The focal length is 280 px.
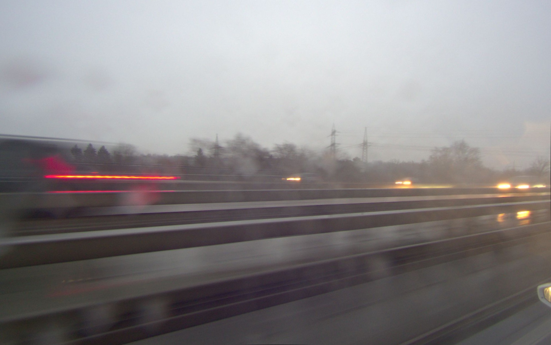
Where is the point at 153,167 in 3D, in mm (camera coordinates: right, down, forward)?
(-2407, -140, 5477)

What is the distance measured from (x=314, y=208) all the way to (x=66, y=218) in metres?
3.36

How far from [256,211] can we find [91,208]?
2.23 m

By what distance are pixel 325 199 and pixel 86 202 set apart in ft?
11.1

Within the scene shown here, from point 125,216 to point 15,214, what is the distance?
97 centimetres

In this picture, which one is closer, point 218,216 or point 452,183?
point 218,216

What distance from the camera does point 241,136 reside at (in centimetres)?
4251

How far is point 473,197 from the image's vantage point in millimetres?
7349

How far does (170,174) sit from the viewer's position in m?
5.62

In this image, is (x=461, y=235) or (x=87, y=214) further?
(x=461, y=235)

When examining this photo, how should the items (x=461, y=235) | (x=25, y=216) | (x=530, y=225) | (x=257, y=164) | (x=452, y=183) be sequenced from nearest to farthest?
(x=25, y=216)
(x=461, y=235)
(x=530, y=225)
(x=452, y=183)
(x=257, y=164)

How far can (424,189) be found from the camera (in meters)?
6.06

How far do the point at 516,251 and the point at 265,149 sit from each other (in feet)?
127

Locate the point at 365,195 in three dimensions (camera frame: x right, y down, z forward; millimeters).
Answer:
(1618, 380, 5217)

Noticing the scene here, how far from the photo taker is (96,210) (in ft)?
10.4

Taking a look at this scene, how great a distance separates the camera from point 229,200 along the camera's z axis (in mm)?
3829

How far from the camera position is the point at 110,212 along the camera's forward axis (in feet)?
11.1

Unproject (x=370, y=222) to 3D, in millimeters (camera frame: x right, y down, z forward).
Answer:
(1092, 540, 3317)

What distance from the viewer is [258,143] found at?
143 feet

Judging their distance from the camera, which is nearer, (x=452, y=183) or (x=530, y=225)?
(x=530, y=225)

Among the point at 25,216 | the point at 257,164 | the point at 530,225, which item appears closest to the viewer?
the point at 25,216

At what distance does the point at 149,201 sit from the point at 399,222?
3071mm

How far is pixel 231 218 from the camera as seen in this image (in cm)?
416
